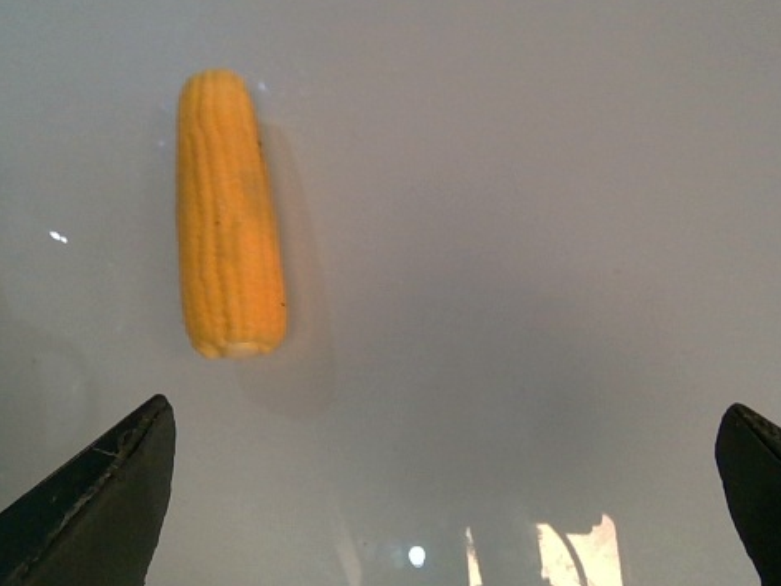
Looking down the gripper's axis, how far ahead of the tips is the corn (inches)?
Approx. 8.5 in.
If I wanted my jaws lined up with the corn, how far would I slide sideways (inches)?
Left by 3.4 in.
